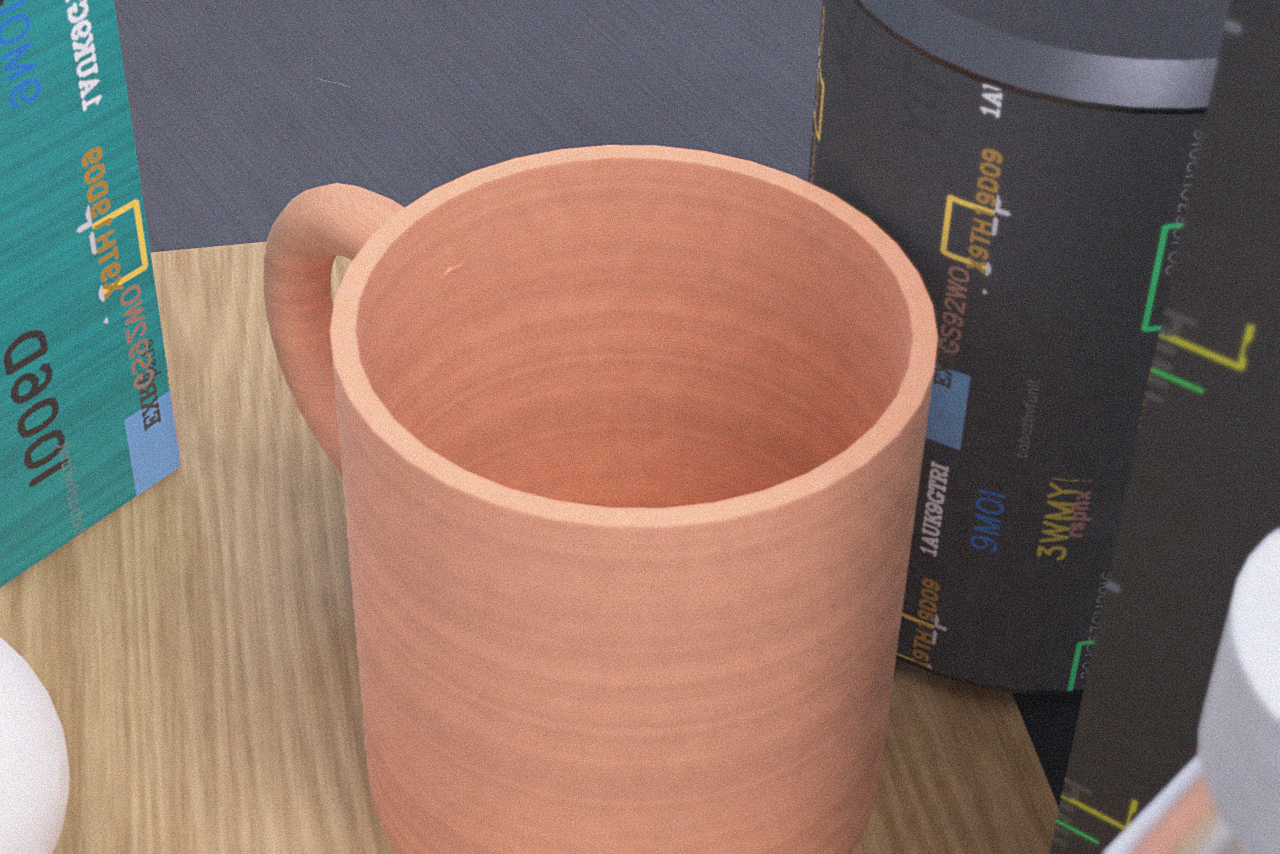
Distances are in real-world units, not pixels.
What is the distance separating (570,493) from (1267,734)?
20.5 cm

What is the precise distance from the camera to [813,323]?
32.1 centimetres

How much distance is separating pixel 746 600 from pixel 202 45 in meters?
0.250

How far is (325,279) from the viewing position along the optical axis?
34.4 cm

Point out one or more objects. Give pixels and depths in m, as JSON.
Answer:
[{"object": "mug", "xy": [615, 398], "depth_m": 0.344}]

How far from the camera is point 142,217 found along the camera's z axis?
1.153 ft

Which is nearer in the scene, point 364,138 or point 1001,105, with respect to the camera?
point 1001,105

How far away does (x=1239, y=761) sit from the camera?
16.1 cm

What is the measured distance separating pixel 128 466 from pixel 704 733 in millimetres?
128

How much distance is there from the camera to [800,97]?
47.1 centimetres

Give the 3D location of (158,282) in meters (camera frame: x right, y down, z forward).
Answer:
(-0.085, -0.026, 0.422)

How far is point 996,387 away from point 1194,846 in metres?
0.144

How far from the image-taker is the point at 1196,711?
24.9 centimetres

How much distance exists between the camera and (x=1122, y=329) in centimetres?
30.2

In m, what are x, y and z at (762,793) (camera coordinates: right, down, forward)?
(0.015, 0.046, 0.299)

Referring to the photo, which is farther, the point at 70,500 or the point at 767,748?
the point at 70,500

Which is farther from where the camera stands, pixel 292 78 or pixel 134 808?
pixel 292 78

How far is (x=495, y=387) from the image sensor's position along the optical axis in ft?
1.099
